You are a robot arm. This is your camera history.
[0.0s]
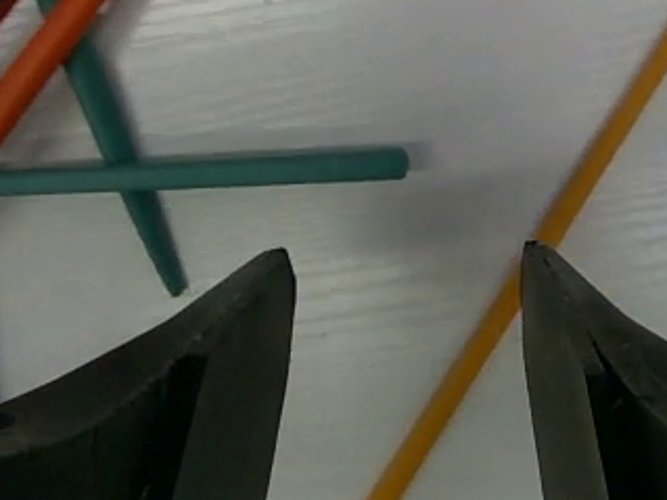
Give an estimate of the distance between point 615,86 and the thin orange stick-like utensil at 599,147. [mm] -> 14
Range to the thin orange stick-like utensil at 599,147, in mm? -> 178
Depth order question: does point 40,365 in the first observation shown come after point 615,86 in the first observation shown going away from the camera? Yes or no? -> Yes.
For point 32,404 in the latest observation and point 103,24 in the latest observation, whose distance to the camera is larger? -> point 103,24 in the latest observation
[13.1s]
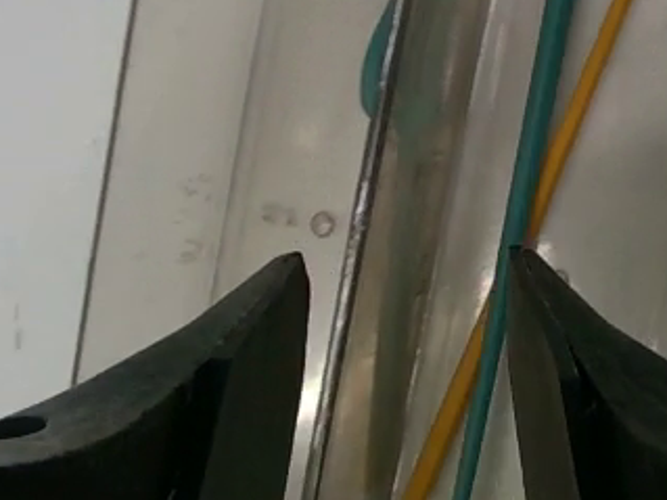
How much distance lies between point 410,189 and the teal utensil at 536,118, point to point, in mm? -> 43
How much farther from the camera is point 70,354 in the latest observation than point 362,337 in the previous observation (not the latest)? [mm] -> 125
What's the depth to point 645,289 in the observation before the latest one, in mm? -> 186
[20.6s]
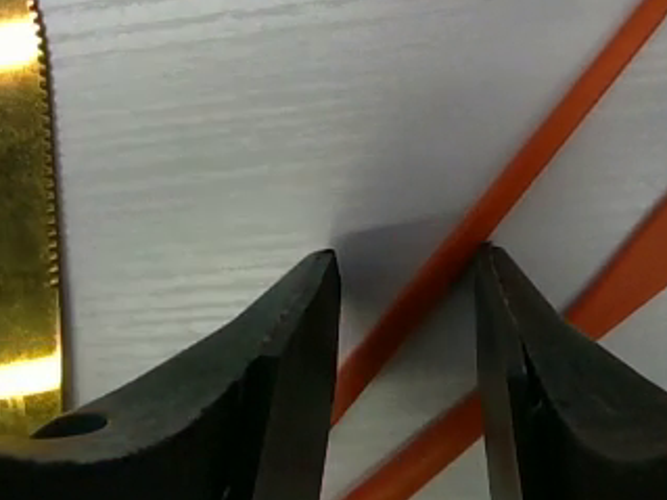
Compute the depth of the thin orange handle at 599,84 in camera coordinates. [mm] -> 134
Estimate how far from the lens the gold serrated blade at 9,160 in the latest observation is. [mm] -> 160
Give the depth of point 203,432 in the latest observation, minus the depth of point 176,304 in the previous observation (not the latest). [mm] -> -216
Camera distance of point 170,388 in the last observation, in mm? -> 91
